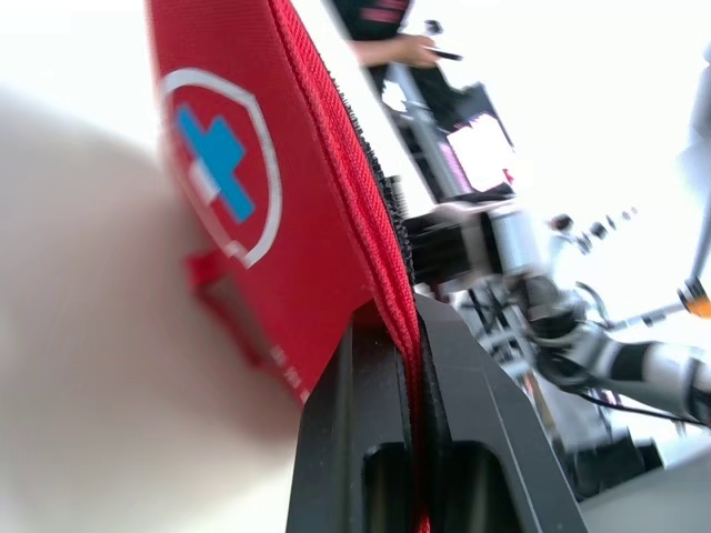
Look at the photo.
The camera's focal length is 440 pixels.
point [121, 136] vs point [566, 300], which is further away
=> point [566, 300]
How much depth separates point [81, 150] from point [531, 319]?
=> 231 millimetres
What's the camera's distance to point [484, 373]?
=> 64 millimetres
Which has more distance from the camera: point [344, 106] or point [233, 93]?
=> point [233, 93]
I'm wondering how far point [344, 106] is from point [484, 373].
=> 51 millimetres
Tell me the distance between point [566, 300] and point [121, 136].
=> 382 millimetres
